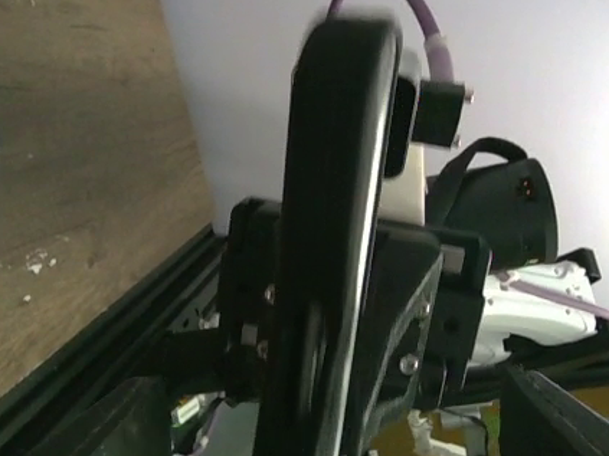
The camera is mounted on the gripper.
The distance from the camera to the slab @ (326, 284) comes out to 81 mm.
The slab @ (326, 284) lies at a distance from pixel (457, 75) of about 731 mm.
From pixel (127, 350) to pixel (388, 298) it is 416 mm.
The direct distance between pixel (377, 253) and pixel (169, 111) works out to 575 mm.
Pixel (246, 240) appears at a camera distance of 218 mm.
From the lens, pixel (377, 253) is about 184 mm away.
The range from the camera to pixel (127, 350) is 528 mm.
